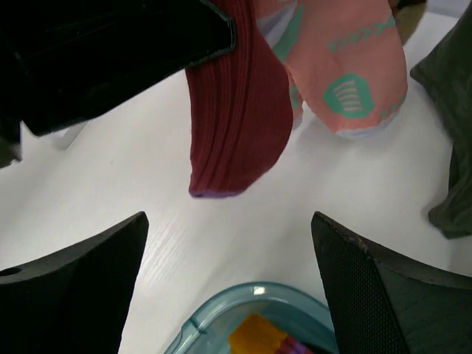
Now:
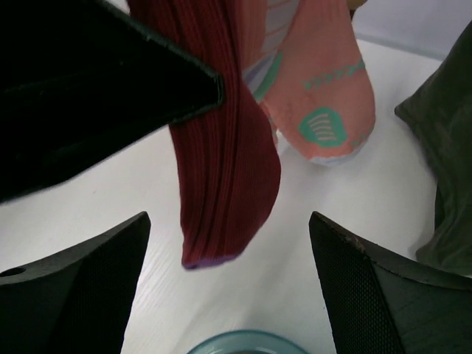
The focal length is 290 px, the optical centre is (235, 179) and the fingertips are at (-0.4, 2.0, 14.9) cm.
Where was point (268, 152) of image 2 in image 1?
[279, 103]
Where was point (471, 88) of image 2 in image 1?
out of view
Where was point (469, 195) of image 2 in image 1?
out of view
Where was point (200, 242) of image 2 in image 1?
[206, 176]
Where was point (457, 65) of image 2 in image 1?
out of view
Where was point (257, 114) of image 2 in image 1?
[270, 64]
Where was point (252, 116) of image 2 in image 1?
[265, 65]
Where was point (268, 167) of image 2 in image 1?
[278, 118]
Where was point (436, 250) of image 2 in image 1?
[449, 209]
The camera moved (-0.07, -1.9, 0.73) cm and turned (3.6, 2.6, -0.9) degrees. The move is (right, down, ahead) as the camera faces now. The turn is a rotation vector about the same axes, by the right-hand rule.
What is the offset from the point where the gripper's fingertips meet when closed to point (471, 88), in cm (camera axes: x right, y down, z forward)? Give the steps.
Match in image 1: out of view, so can't triangulate
Estimated depth: about 24.8 cm
Right of the camera: about 20.5 cm
Down from the camera: about -7.9 cm
Offset = (right, down, depth) - fingertips = (20.5, -7.9, 24.8) - (-0.4, 2.0, 14.9) = (20.9, -9.9, 9.9) cm
Between the fingers? no
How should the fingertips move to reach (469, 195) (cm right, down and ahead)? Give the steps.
Match in image 1: out of view, so can't triangulate
Estimated depth: about 27.7 cm
Right of the camera: about 22.7 cm
Down from the camera: about 1.5 cm
Offset = (right, down, depth) - fingertips = (22.7, 1.5, 27.7) - (-0.4, 2.0, 14.9) = (23.1, -0.5, 12.8) cm
Between the fingers? no
